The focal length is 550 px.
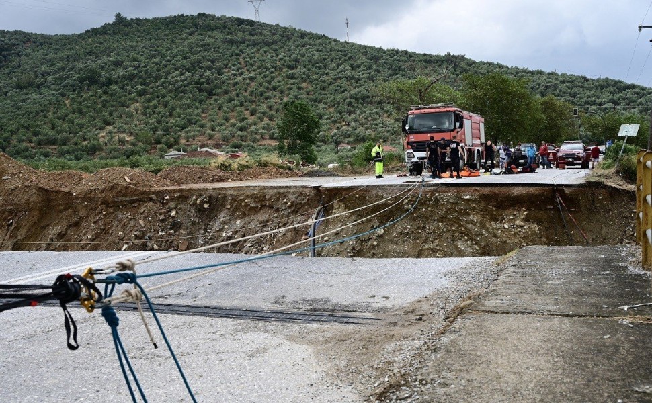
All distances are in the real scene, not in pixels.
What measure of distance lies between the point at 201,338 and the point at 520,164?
2184 cm

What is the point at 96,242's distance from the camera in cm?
1839

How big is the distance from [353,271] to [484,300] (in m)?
5.18

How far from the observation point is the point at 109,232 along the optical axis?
18.6m

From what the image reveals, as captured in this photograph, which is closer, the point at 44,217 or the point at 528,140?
the point at 44,217

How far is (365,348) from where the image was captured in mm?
6105

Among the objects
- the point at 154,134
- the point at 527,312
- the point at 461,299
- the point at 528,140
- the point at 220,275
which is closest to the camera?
the point at 527,312

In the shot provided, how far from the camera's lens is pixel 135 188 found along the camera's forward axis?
19.4 meters

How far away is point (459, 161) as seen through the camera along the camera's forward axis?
20547mm

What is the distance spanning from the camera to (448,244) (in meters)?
14.1

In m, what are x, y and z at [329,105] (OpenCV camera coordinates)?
(0.34, -10.70, 61.34)

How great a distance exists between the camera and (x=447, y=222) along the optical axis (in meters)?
14.6

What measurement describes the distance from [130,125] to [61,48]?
102 ft

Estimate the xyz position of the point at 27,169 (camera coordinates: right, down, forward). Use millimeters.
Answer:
(-12484, -1334, 23109)

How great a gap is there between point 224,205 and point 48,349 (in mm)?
10858

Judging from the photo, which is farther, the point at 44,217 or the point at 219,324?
the point at 44,217

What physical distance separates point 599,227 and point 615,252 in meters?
5.33

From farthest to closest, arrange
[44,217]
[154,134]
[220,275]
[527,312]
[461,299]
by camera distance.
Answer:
[154,134] > [44,217] > [220,275] > [461,299] > [527,312]

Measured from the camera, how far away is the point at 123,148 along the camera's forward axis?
4922 centimetres

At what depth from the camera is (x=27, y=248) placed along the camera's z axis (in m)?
19.4

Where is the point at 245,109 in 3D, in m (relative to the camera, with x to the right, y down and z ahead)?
(-8.92, -10.26, 61.41)

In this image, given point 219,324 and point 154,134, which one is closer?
point 219,324

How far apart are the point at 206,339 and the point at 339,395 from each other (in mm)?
2797
